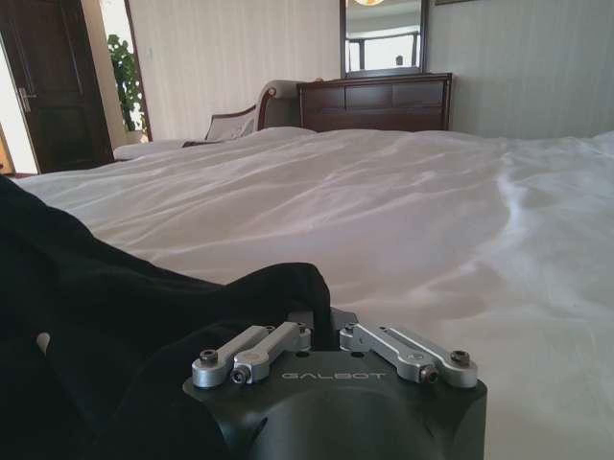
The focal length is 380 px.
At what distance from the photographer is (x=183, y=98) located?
3.926 metres

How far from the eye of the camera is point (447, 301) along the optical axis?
0.269m

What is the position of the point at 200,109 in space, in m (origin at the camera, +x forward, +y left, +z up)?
(3.889, 1.067, 1.280)

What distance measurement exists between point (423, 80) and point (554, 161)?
2035 millimetres

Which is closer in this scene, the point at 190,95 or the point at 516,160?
the point at 516,160

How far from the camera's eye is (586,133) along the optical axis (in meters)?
2.645

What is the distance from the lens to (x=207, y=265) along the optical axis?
332 mm

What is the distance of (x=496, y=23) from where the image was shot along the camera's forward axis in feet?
8.760

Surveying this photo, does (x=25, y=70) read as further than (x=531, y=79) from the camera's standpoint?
Yes

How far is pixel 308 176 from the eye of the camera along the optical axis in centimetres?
65.6

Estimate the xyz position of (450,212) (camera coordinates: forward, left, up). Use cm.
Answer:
(43.8, -17.2, 2.4)

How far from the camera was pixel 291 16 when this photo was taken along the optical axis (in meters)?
3.226

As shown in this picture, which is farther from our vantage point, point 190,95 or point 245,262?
point 190,95

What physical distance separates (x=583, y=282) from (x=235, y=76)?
3781 mm

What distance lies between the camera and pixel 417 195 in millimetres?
493

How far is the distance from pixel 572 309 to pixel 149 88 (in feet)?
14.888

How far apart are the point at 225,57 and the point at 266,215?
360.9cm

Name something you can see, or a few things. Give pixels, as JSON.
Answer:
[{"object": "black T-shirt", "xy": [105, 316]}]
